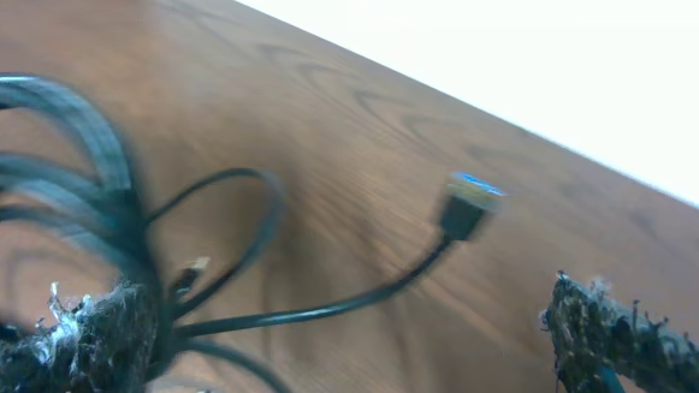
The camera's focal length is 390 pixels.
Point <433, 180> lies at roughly 52.1 cm from the camera.
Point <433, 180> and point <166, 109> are 39.7 cm apart.
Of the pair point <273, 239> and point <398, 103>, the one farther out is point <398, 103>.
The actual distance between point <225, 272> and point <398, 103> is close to 36.9 cm.
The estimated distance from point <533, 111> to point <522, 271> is 26.8 cm.
